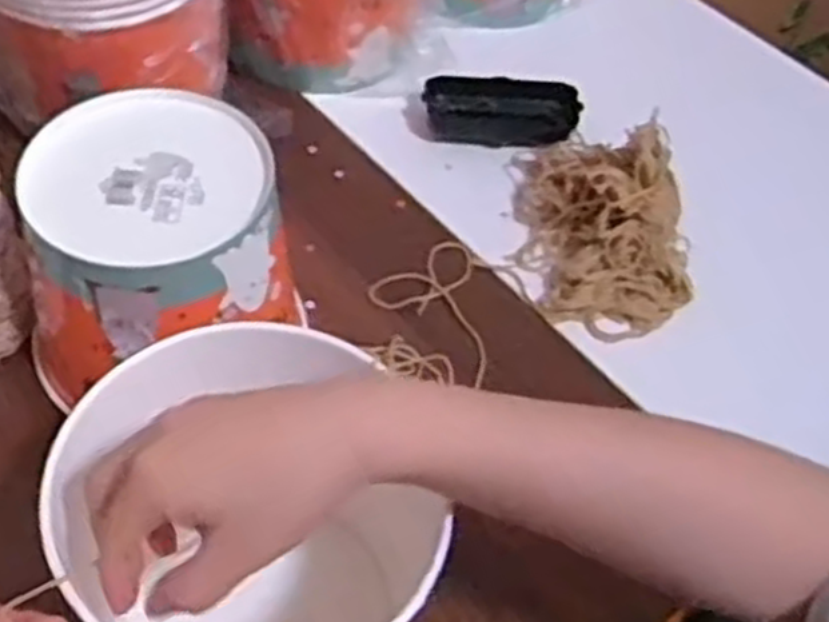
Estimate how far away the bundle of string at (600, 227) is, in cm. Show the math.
Edges: (653, 112), (651, 331)
Actual size ≈ 13.9 cm
Size in pixels = sqrt((653 - 651)^2 + (331 - 112)^2) = 219 px
Focal length ≈ 1030 px
Distance from the camera = focal length * actual size / size in pixels = 1030 * 13.9 / 219 = 65.4 cm
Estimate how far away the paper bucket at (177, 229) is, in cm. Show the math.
Edges: (237, 109), (61, 409)
Actual size ≈ 19.4 cm
Size in pixels = sqrt((237 - 61)^2 + (409 - 109)^2) = 348 px
Distance from the camera = focal length * actual size / size in pixels = 1030 * 19.4 / 348 = 57.4 cm
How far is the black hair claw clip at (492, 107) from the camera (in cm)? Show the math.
Edges: (422, 101), (583, 105)
Actual size ≈ 11.6 cm
Size in pixels = sqrt((583 - 422)^2 + (105 - 101)^2) = 161 px
Distance from the camera = focal length * actual size / size in pixels = 1030 * 11.6 / 161 = 74.2 cm
